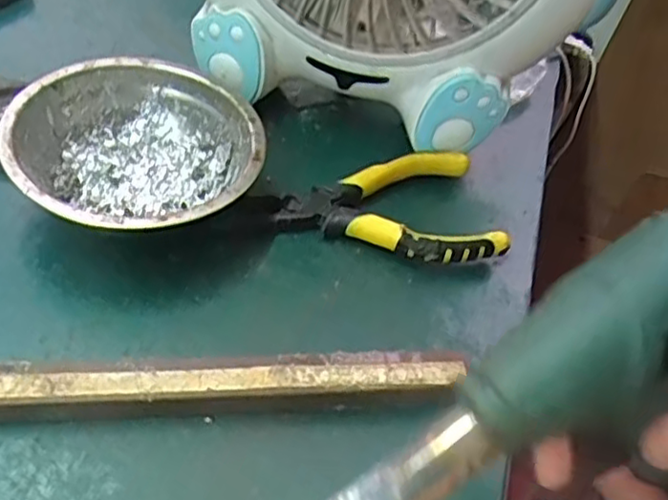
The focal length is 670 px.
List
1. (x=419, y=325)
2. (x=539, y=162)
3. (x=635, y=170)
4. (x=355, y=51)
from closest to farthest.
(x=419, y=325)
(x=355, y=51)
(x=539, y=162)
(x=635, y=170)

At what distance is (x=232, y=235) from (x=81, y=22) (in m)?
0.219

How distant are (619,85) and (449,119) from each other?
374 millimetres

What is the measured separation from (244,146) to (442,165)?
0.387 feet

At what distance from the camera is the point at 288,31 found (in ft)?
1.262

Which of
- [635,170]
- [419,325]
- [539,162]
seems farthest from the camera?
[635,170]

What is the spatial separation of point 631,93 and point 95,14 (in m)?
0.518

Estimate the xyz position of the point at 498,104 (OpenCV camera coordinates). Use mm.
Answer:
(92, -82, 383)

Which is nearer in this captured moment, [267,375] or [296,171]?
[267,375]

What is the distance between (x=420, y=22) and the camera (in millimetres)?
368

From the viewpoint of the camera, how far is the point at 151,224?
296mm

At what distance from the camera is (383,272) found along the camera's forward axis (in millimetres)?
354

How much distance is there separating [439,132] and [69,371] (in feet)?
0.794

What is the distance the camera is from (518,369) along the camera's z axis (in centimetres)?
19.2

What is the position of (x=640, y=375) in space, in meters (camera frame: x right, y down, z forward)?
(0.087, 0.036, 0.196)

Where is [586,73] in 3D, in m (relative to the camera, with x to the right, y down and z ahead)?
(0.240, -0.168, 0.653)

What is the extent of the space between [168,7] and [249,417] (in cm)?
32.2

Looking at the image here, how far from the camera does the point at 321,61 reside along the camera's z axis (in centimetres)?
39.4

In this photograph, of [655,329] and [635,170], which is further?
[635,170]

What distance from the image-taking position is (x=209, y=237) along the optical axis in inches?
13.53

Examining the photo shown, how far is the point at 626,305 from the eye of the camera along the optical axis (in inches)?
7.58

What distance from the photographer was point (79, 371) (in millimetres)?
267

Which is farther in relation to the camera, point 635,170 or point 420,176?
point 635,170
